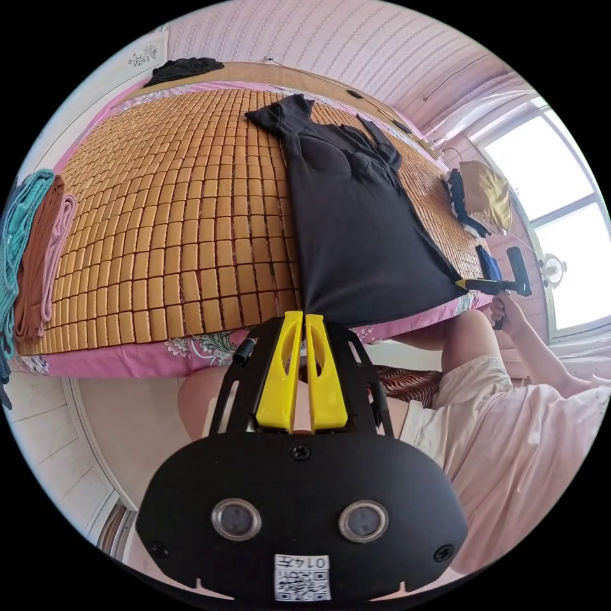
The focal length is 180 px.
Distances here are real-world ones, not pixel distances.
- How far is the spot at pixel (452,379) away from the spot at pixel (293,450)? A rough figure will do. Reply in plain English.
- The spot at pixel (452,379) and the spot at pixel (293,450) sit about 25 inches from each other.
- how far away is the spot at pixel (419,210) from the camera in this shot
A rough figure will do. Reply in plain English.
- The spot at pixel (419,210) sits 24 inches from the camera.
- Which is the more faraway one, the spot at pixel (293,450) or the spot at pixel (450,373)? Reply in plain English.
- Looking at the spot at pixel (293,450) and the spot at pixel (450,373), the one further back is the spot at pixel (450,373).
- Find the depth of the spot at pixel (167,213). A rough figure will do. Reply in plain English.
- The z-distance from the camera to the spot at pixel (167,213) is 10 inches.
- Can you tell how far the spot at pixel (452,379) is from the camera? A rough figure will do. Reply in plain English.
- Measured from the camera, the spot at pixel (452,379) is 17 inches away.
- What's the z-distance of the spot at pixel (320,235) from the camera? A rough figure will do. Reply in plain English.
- The spot at pixel (320,235) is at a depth of 14 inches.
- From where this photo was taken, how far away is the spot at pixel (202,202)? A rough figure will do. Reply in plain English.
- The spot at pixel (202,202) lies at roughly 11 inches from the camera.
